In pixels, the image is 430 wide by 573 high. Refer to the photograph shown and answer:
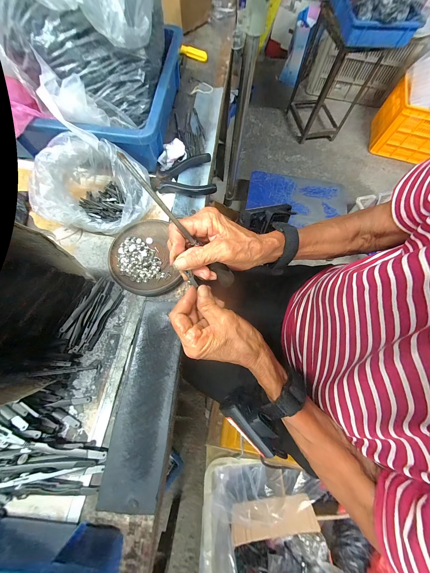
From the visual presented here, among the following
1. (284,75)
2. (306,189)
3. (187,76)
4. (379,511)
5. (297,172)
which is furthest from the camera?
(284,75)

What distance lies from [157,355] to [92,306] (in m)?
0.108

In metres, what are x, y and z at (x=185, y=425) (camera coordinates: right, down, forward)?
(-0.114, 0.536, 0.766)

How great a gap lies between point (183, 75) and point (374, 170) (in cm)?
134.7

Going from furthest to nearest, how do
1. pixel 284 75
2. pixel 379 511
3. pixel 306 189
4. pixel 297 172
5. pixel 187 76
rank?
pixel 284 75 → pixel 297 172 → pixel 306 189 → pixel 187 76 → pixel 379 511

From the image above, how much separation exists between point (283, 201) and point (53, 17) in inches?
37.18

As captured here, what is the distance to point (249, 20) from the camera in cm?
45.8

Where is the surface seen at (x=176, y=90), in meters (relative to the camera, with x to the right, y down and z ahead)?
(-0.077, -0.394, 0.400)

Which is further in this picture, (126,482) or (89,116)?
(89,116)

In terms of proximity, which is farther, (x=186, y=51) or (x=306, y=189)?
(x=306, y=189)

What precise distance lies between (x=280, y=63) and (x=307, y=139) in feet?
3.113

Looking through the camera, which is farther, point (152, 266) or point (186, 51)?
point (186, 51)

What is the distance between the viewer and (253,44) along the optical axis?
497mm

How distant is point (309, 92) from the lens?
4.889 feet

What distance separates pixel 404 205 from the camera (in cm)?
22.2

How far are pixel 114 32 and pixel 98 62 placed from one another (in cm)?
5.2

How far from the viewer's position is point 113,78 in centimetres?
28.9

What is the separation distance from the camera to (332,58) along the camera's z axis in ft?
4.329

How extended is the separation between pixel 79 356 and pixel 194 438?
0.717m

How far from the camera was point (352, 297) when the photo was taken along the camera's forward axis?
0.234 metres

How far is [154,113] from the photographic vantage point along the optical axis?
11.53 inches

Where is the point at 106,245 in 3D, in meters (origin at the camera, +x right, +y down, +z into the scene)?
(-0.165, -0.063, 0.302)

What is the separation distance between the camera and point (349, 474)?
0.625 feet
